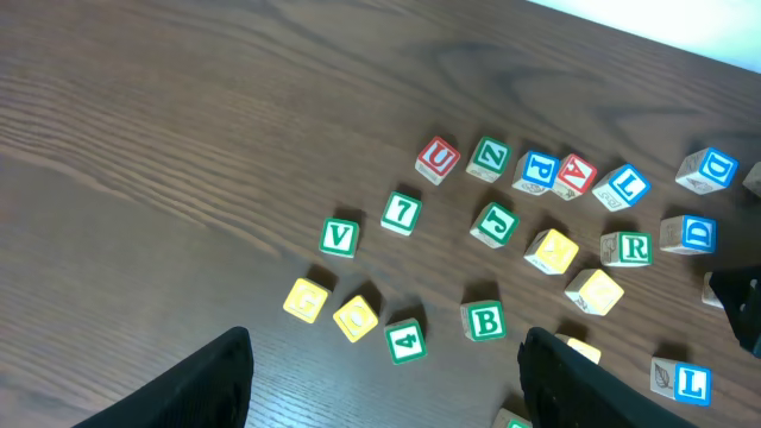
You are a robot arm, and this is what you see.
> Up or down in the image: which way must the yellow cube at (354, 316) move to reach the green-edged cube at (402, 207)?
up
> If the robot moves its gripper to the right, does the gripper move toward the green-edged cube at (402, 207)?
Yes
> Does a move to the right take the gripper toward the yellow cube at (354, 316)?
No
